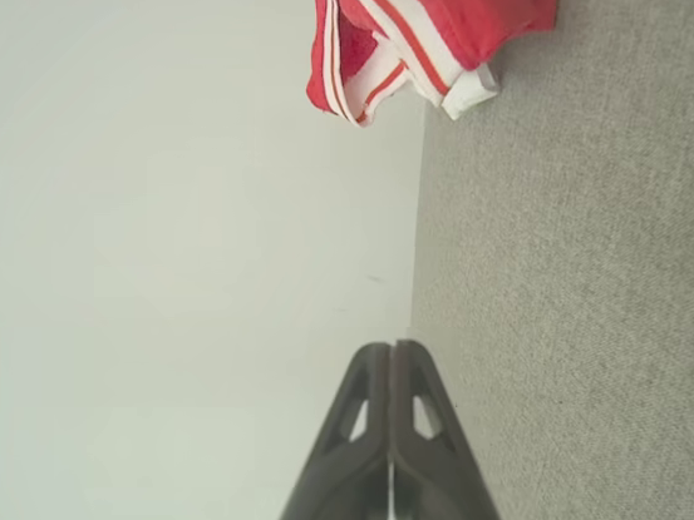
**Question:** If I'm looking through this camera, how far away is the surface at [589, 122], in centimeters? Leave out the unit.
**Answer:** 21.1

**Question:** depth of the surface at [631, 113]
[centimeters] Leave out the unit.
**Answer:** 18.5

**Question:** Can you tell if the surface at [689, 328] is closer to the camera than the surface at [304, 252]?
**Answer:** yes

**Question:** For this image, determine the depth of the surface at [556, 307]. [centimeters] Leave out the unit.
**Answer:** 22.5

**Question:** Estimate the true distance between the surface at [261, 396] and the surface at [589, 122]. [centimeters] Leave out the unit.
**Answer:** 47.1

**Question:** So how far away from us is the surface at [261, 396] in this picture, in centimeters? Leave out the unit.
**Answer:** 61.1

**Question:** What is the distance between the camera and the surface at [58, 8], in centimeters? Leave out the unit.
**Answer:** 53.0

